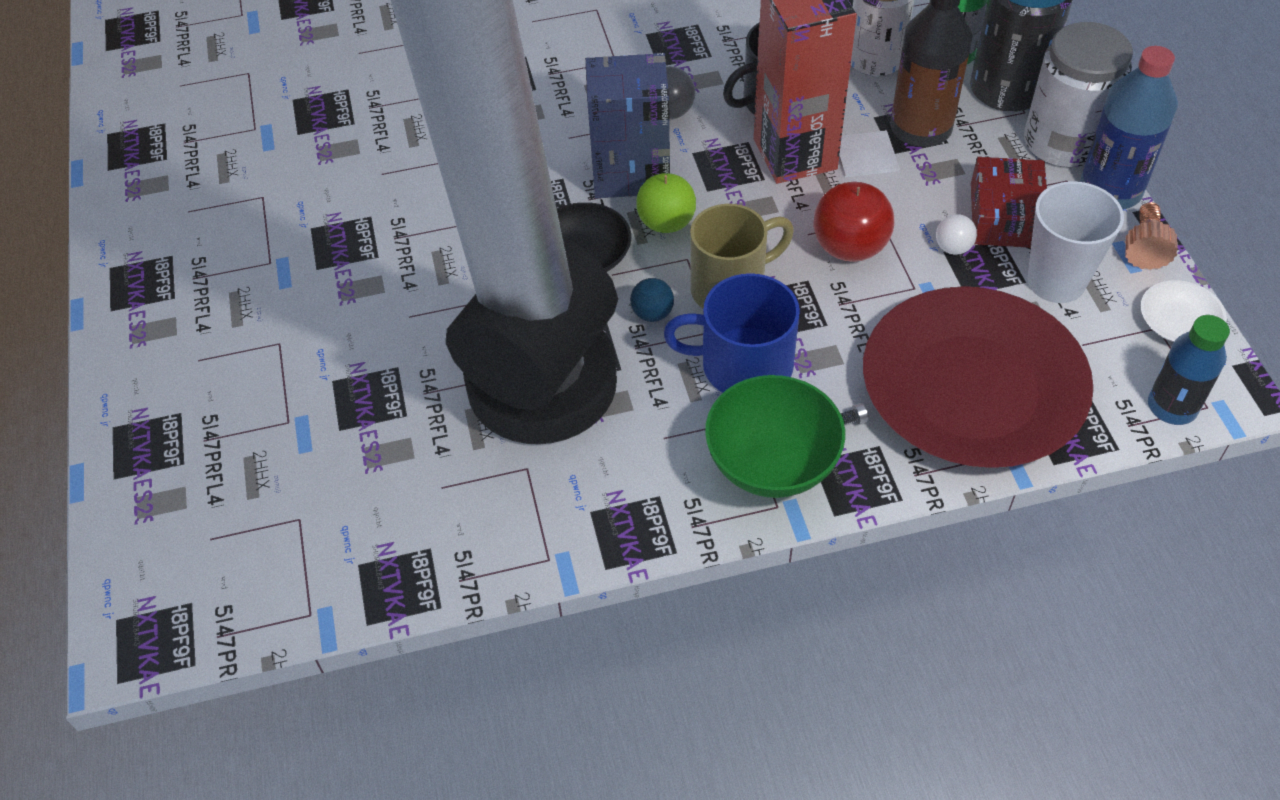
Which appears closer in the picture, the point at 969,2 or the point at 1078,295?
the point at 1078,295

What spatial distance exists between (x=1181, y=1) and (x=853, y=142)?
1.436 m

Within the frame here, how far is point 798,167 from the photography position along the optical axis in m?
1.408

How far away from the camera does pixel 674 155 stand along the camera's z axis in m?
1.450

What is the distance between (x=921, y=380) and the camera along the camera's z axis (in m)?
1.257

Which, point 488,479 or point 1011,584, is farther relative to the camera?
point 1011,584

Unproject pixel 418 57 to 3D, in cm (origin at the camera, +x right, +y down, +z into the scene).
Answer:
(-15.4, -23.8, 93.2)

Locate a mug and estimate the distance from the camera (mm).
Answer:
(731, 240), 1329 mm

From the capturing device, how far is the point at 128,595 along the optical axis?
1.152m

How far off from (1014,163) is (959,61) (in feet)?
0.387

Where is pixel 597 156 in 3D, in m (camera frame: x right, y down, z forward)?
(-0.043, -0.248, 1.365)

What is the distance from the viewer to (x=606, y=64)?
1.336 m

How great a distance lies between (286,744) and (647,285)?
0.843 meters

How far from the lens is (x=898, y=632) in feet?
5.876

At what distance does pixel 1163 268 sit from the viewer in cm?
133.5

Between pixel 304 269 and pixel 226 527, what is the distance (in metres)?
0.305

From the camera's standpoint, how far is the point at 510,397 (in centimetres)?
119.5

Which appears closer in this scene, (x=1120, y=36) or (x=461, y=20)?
(x=461, y=20)
